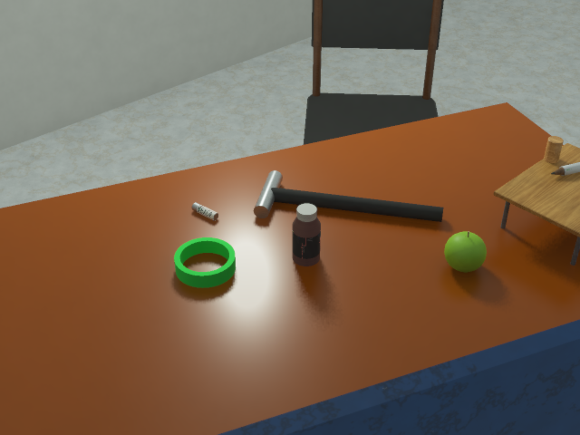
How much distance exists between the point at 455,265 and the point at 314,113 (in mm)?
1493

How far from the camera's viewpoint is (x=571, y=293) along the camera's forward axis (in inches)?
46.04

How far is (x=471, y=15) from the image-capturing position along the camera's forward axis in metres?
4.50

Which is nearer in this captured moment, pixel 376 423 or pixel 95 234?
pixel 376 423

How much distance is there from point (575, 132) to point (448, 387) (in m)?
3.02

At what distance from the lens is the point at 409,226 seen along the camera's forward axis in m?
1.30

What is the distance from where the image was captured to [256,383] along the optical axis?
1026 millimetres

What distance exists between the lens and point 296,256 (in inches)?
47.84

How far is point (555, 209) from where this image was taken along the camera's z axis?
1212 mm

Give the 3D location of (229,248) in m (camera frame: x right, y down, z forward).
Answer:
(-0.094, 0.049, 1.217)

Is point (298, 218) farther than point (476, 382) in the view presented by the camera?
Yes

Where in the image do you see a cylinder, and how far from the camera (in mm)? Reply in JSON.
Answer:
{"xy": [553, 149], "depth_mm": 1305}

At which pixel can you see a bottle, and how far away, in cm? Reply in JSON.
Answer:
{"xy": [306, 236], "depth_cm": 118.5}

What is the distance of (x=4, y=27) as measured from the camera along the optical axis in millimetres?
3073

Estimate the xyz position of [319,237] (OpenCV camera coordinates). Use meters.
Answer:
(0.045, 0.031, 1.202)

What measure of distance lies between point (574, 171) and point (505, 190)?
0.13 metres

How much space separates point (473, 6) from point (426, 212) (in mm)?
3635

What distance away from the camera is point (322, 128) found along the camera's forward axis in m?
2.53

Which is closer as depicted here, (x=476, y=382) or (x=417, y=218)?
(x=476, y=382)
